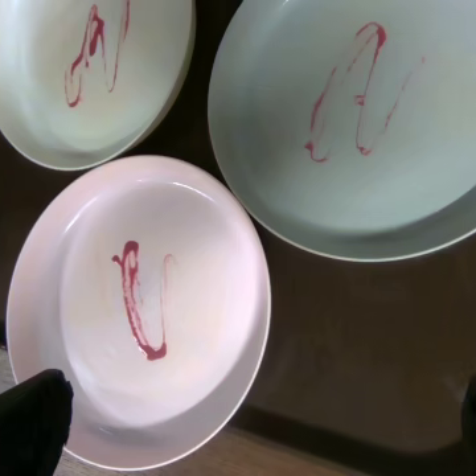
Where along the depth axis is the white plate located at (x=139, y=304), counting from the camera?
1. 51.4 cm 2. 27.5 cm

2

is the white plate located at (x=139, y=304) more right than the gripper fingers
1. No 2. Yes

1

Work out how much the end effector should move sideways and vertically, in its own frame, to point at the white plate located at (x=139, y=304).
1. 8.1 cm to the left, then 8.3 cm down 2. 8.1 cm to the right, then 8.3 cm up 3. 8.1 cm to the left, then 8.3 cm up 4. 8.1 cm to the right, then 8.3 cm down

1

